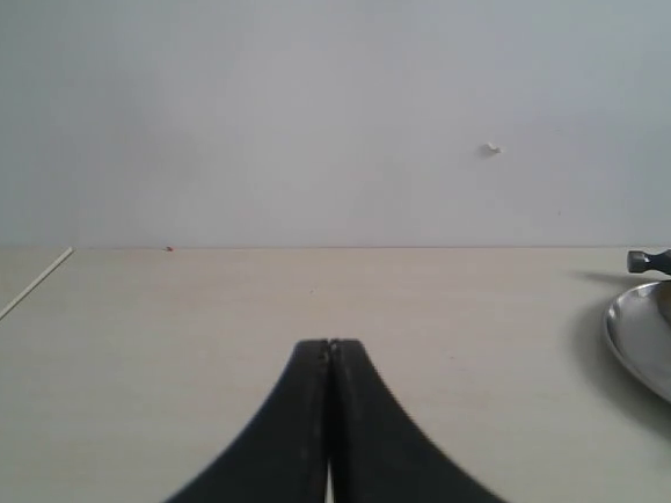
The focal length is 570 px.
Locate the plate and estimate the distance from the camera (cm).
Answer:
(654,347), 50.0 cm

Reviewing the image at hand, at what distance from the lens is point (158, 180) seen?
68.2cm

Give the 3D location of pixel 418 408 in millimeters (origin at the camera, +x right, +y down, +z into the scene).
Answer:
(65, 121, 450)

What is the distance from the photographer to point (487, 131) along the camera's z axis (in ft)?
2.074

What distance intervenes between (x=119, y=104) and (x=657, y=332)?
0.591m

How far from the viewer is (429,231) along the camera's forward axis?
700mm

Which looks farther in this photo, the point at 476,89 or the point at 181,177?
the point at 181,177

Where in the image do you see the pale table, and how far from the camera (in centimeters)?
(167, 325), 57.0 centimeters

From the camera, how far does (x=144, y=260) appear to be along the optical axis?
0.707 m

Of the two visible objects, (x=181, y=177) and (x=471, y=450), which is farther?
(x=181, y=177)

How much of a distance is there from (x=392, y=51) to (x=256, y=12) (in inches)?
5.74

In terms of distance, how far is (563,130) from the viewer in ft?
2.060

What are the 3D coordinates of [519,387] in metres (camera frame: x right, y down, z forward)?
(0.148, 0.109, 0.469)

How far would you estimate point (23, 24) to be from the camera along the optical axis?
59.8 centimetres

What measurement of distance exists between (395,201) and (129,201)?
0.327 metres

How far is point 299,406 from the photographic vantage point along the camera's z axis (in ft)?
0.291

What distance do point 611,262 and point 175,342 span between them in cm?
48.9

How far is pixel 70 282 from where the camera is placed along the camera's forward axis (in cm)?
66.0

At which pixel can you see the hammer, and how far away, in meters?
(658, 260), 0.613 meters

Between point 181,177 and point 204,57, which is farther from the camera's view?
point 181,177
